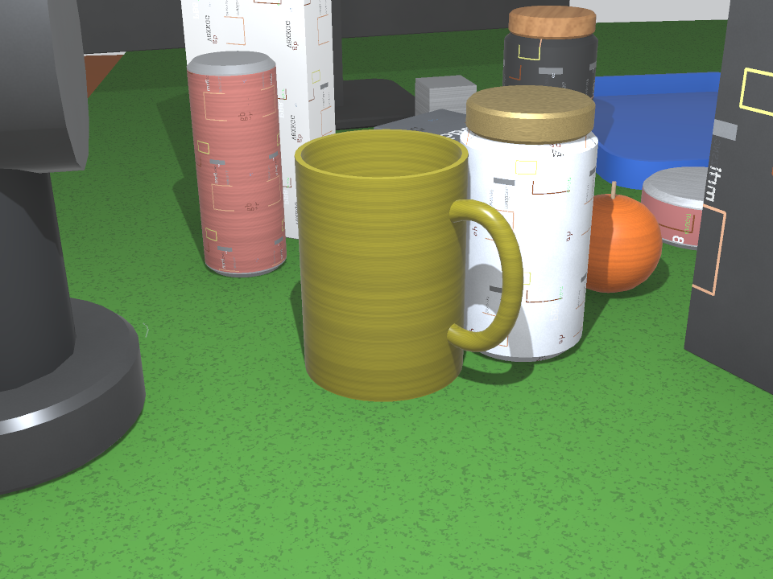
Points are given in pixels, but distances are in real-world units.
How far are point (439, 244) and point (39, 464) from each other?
Somewhere around 20.0 centimetres.
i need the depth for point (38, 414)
Approximately 40.4 centimetres.
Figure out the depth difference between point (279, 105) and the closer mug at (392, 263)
by 19.2 centimetres
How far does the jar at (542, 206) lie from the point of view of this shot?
The jar at (542, 206) sits about 46.9 centimetres away.
